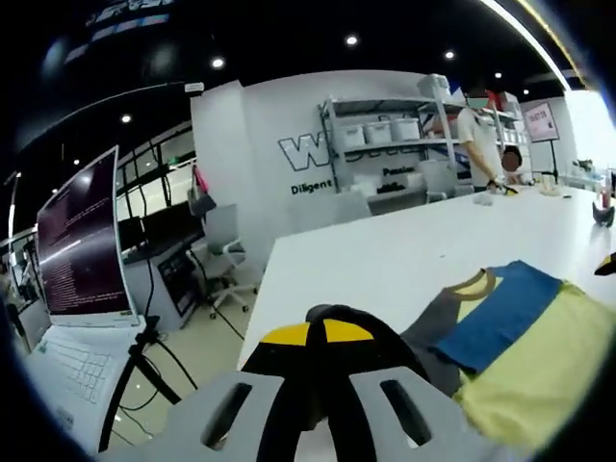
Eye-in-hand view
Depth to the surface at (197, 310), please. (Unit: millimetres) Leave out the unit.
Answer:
1831
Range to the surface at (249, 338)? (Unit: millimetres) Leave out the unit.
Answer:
325
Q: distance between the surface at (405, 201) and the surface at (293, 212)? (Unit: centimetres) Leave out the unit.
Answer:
197
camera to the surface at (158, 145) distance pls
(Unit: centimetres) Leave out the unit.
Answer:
265
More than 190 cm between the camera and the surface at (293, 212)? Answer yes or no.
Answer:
no
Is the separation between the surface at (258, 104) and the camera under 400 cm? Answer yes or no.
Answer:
yes
